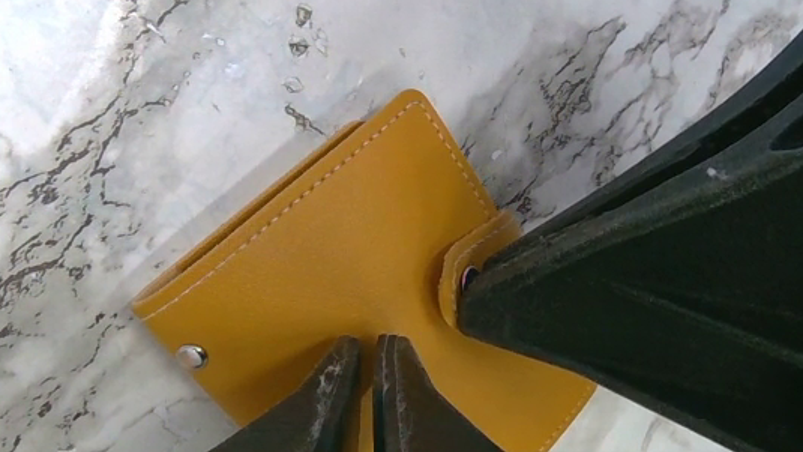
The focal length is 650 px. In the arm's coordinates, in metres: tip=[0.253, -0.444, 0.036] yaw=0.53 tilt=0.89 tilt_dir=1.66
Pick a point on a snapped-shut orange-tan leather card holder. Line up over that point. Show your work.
Snapped-shut orange-tan leather card holder: at (338, 260)
Spot straight below the gripper: (338, 334)
Gap right in the picture ≈ -0.008 m
Gap up in the picture ≈ 0.021 m
Picture right, in the arm's axes = (cos(yaw), sin(yaw)) = (cos(0.53), sin(0.53)) = (0.863, 0.506)
Picture up, in the arm's axes = (-sin(yaw), cos(yaw)) = (-0.506, 0.863)
Move = gap right × picture right + gap up × picture up = -0.008 × (0.863, 0.506) + 0.021 × (-0.506, 0.863) = (-0.018, 0.014) m
Target = tip + move = (0.253, -0.444) + (-0.018, 0.014) = (0.235, -0.430) m
Length of the move = √((-0.018)² + 0.014²) = 0.023 m
Lined up before the move (within 0.02 m)? 0.023 ≥ 0.02, so no
